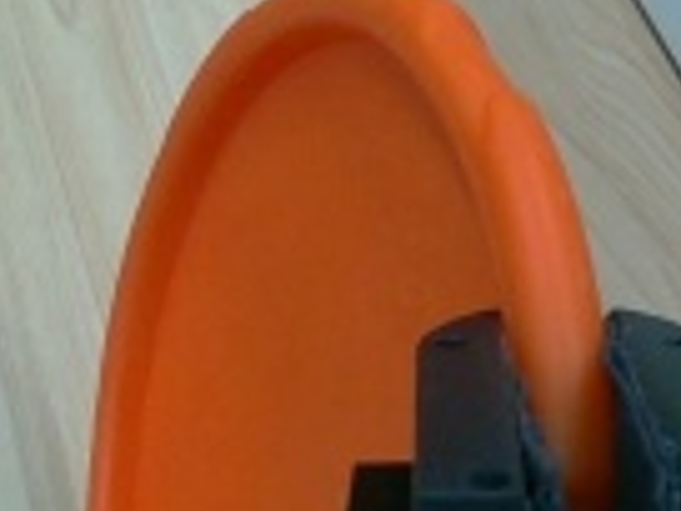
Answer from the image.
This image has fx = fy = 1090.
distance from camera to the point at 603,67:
13.3 in
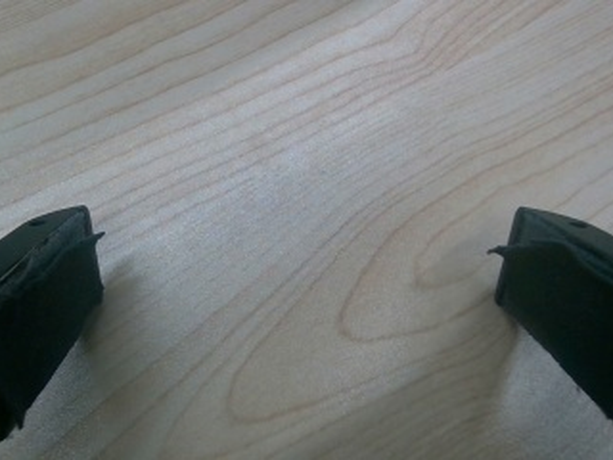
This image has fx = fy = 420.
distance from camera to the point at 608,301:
2.6 in
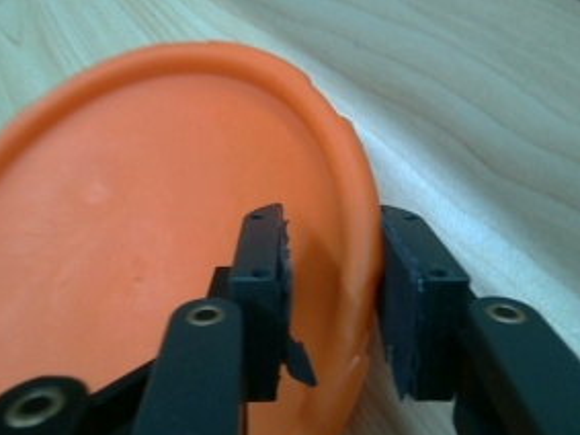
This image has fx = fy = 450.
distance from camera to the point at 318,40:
6.6 in
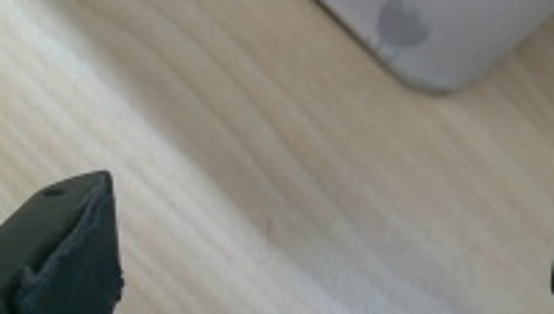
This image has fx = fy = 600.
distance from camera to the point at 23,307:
2.5 in
